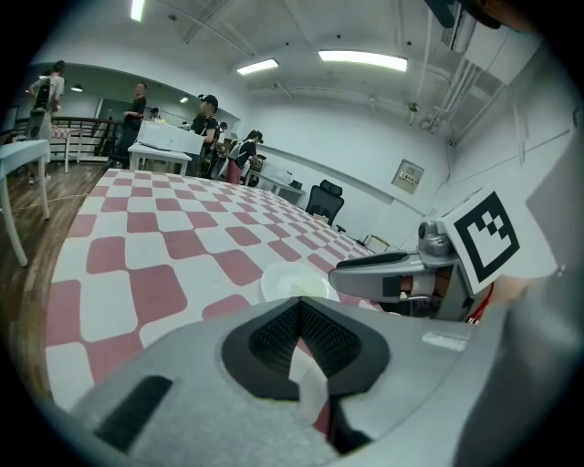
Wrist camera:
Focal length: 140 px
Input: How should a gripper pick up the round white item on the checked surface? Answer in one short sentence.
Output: Grip it gently by the rim and keep it level as it lifts.
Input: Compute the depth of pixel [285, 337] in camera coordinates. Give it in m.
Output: Roughly 0.08 metres.
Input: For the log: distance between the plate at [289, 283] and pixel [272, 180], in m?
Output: I get 2.52 metres.
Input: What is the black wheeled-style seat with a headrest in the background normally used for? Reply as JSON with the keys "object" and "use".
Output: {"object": "office chair", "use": "sitting at a desk"}
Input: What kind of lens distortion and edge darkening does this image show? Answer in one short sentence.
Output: It has a strong fisheye look, with curved lines and black corners.
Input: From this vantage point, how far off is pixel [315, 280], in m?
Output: Estimated at 0.28 metres.
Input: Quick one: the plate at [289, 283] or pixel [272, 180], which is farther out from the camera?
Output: Pixel [272, 180] lies farther out.
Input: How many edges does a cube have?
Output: Twelve edges
